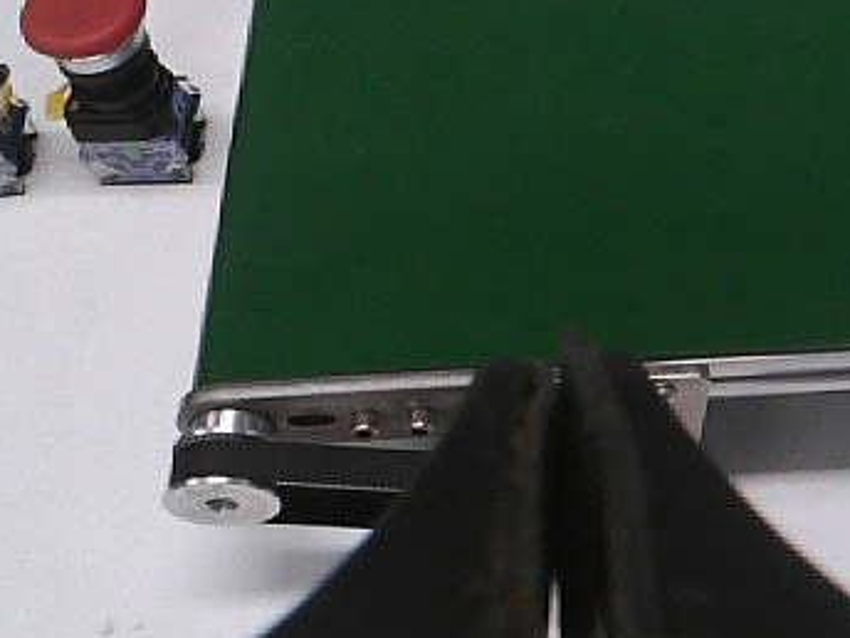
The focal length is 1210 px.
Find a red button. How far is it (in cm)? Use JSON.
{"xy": [85, 13], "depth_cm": 37.5}
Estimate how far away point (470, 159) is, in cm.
34.2
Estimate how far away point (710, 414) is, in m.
0.364
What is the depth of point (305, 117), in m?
0.355
